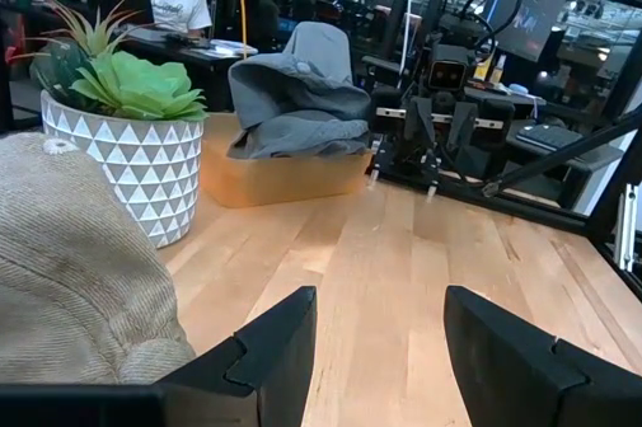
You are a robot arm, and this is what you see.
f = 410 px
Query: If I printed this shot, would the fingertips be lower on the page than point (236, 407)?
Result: no
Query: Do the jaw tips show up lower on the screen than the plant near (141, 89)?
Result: yes
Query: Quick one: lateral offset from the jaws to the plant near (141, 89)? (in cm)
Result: left by 18.2 cm
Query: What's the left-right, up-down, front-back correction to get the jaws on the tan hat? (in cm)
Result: left by 8.9 cm, up by 0.0 cm, forward by 0.2 cm
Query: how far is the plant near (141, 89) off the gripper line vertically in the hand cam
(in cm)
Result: up by 5.1 cm
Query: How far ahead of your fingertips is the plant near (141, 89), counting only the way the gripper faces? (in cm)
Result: approx. 26.4 cm
